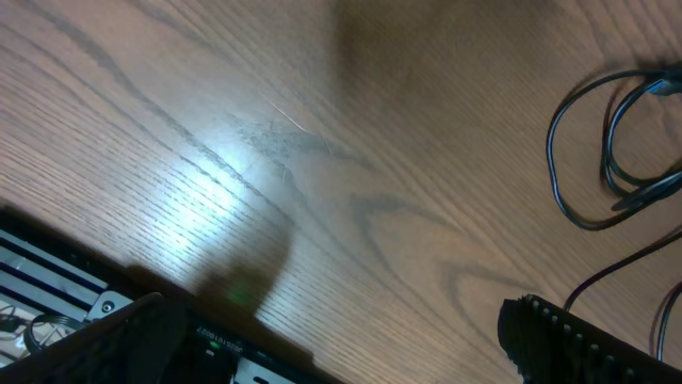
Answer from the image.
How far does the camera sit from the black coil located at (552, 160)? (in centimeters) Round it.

The camera is 30 cm from the black coil located at (552, 160).

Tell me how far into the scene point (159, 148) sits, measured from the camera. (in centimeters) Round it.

It's roughly 27 cm from the lens.

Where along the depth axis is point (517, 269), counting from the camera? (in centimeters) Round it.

Its depth is about 33 cm.

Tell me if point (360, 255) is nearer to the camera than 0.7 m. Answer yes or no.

Yes.

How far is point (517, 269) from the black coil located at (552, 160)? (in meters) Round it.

About 0.11 m.

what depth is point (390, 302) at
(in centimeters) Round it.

33 cm, roughly.

